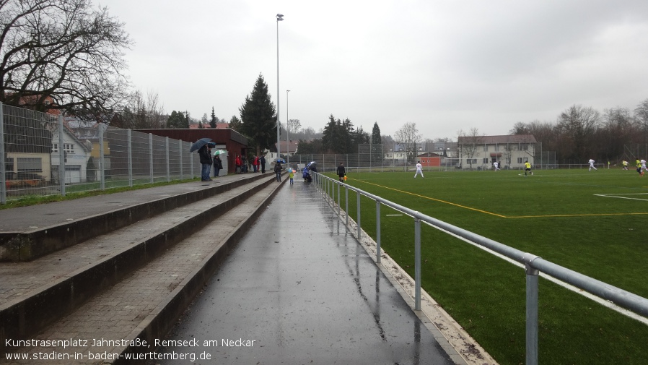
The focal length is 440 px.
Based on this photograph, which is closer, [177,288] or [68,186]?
[177,288]

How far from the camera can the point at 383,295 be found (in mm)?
5137

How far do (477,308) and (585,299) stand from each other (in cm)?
141

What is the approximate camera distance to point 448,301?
5070mm

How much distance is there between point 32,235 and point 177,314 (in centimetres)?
206

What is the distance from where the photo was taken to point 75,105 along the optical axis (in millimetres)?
23797

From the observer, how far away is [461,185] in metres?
30.7

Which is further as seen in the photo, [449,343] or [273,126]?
[273,126]

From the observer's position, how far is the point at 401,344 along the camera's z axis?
3730 millimetres

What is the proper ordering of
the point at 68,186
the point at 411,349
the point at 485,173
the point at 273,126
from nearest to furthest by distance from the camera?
the point at 411,349 < the point at 68,186 < the point at 485,173 < the point at 273,126

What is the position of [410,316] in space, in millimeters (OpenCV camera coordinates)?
(867, 1338, 4402)

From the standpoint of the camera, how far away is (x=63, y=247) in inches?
219

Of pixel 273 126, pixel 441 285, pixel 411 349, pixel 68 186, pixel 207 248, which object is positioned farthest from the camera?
pixel 273 126

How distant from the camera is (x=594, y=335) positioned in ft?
13.3

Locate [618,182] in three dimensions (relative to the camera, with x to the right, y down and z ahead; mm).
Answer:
(20874, 0, 31281)

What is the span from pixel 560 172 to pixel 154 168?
57.9m

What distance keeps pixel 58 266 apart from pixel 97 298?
2.27 ft

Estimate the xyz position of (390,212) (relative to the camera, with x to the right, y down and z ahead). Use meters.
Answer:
(2.13, 0.98, 14.26)

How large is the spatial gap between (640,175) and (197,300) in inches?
1883

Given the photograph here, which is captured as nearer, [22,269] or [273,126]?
[22,269]

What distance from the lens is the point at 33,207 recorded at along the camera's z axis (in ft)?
26.4

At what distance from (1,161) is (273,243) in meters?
5.33

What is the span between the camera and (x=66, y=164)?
10398 mm
